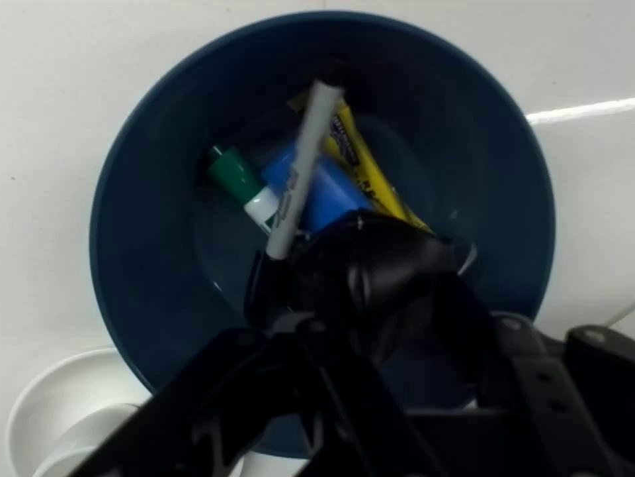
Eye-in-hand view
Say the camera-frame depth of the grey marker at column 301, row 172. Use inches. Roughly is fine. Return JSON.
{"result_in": 8}
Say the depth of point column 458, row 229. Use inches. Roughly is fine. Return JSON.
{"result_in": 9}
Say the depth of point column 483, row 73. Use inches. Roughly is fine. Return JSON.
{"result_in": 7}
